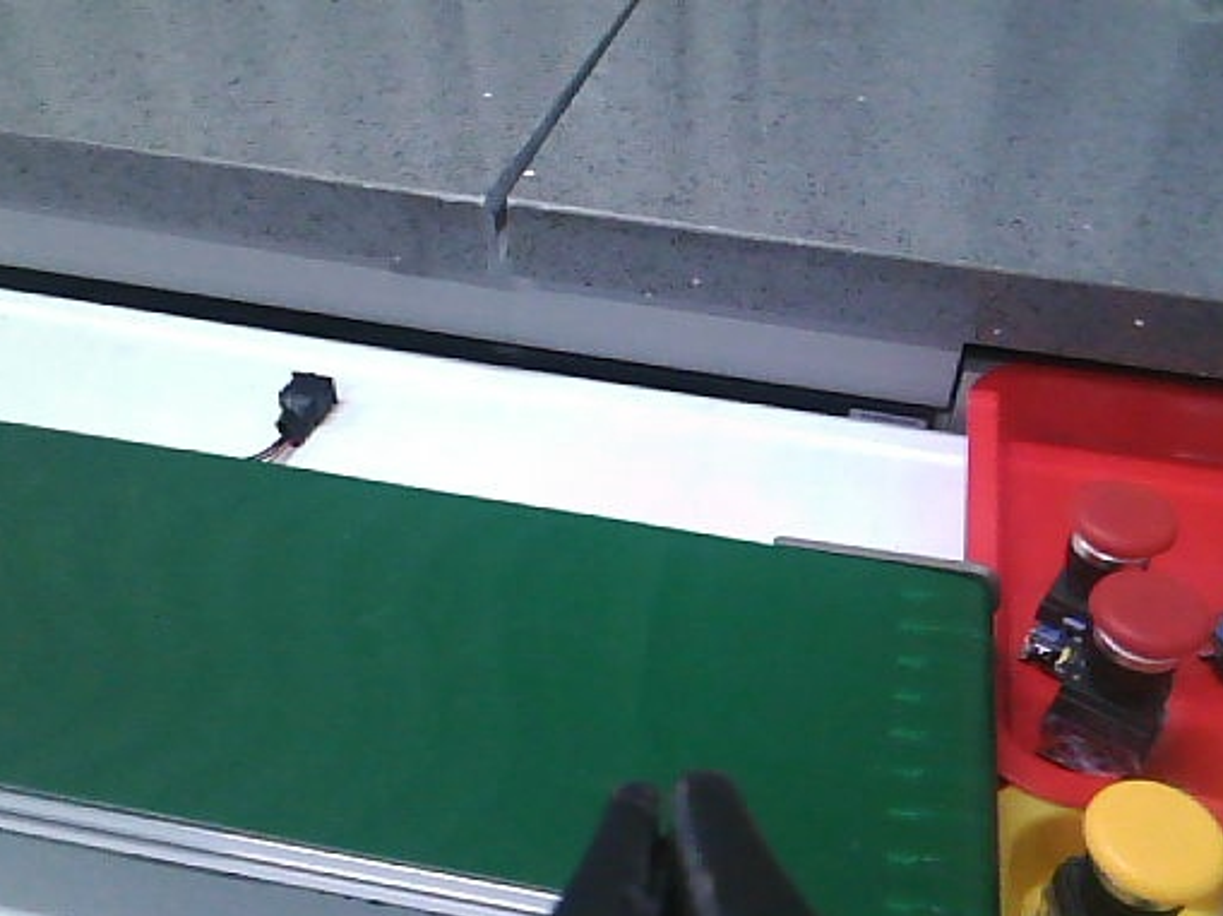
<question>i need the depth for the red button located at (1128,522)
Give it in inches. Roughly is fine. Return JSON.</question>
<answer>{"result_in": 16}</answer>
